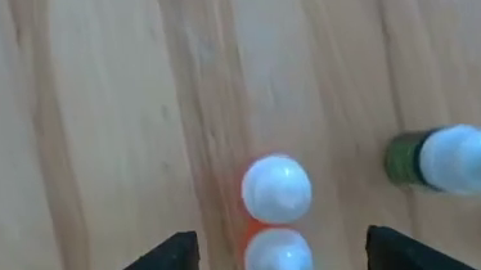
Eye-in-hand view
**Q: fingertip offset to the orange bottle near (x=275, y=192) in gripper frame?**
left: 2 mm, then up: 17 mm, then back: 8 mm

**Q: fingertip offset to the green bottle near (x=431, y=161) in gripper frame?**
right: 40 mm, then up: 20 mm, then forward: 6 mm

